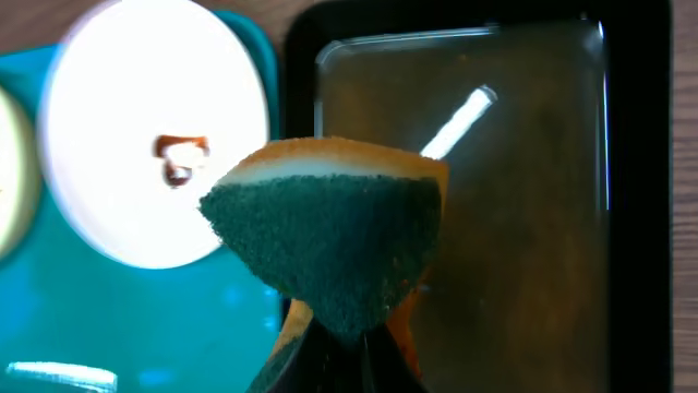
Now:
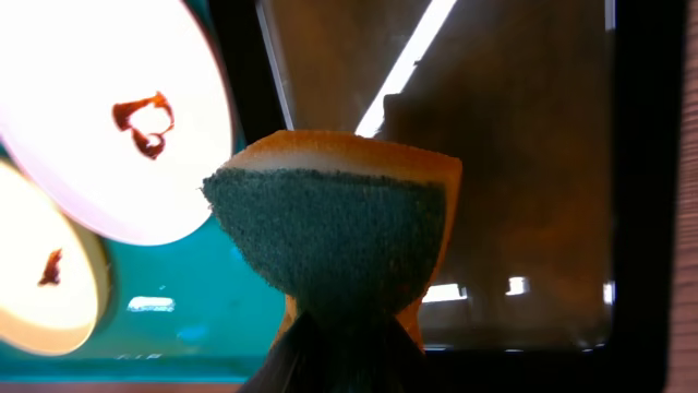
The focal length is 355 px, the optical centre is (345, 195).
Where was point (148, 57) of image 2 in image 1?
[201, 101]
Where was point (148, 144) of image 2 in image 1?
[176, 175]
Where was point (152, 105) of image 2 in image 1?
[192, 144]
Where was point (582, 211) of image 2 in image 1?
[576, 301]
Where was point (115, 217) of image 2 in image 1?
[120, 239]
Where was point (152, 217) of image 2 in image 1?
[156, 245]
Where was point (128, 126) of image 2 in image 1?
[163, 155]
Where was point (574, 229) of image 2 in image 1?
[567, 319]
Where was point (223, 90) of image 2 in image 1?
[260, 136]
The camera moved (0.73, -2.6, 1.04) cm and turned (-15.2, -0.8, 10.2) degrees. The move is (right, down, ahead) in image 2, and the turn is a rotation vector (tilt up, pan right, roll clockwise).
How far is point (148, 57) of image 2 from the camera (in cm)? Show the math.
Same point in image 1: (201, 101)
Lens distortion: small
Without the rotation = (201, 101) rotated by (15.2, 0.8, -10.2) degrees = (167, 22)
Shift in y = 22 − 57 = -35 px
Pixels from centre = 22 − 195 = -173 px
Depth = (focal length × move down − pixels from centre × move ahead) ÷ shift = (355 × (-2.6) − (-173) × 1.04) ÷ (-35) = (-923 − (-179.92)) ÷ (-35) = -743.08 ÷ (-35) = 21.2 cm
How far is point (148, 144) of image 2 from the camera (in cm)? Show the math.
Same point in image 1: (176, 175)
Lens distortion: small
Without the rotation = (176, 175) rotated by (15.2, 0.8, -10.2) degrees = (166, 110)
Shift in y = 110 − 144 = -34 px
Pixels from centre = 110 − 195 = -85 px
Depth = (focal length × move down − pixels from centre × move ahead) ÷ shift = (355 × (-2.6) − (-85) × 1.04) ÷ (-34) = (-923 − (-88.4)) ÷ (-34) = -834.6 ÷ (-34) = 24.5 cm
